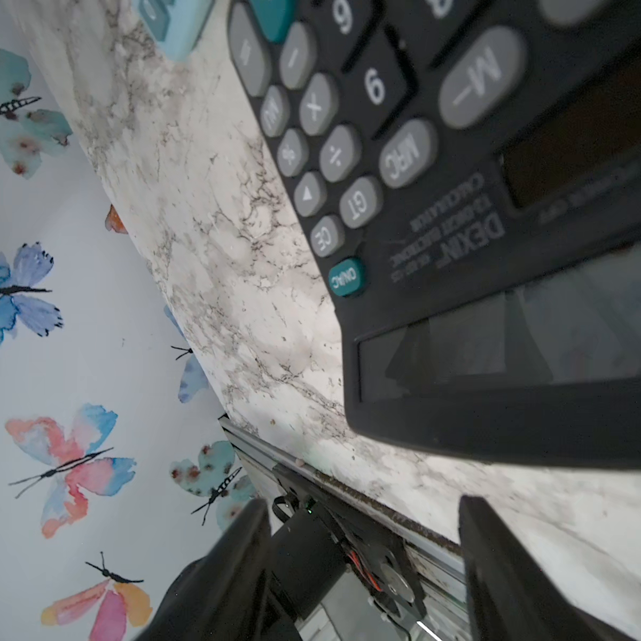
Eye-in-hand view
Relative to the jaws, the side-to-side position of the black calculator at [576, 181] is 3.7 centimeters right.
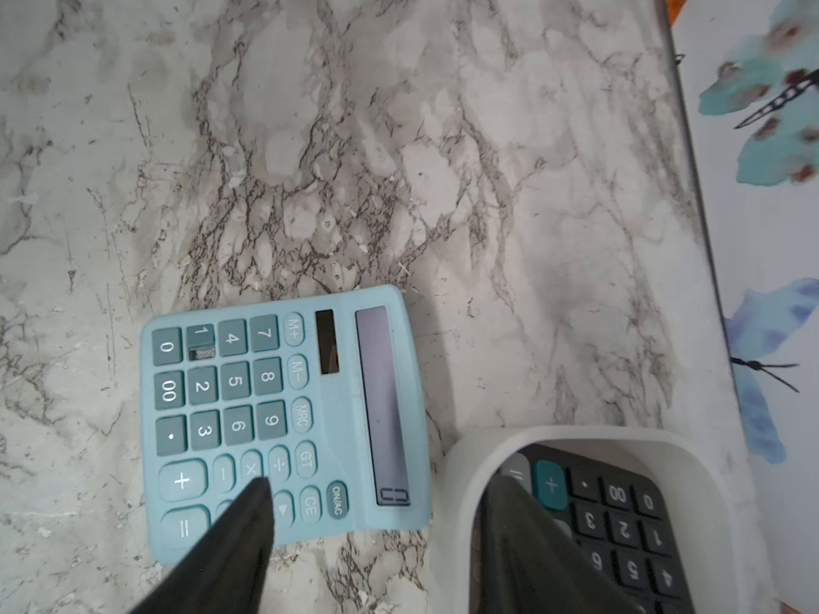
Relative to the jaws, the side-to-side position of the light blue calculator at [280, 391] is 5.0 centimeters left.
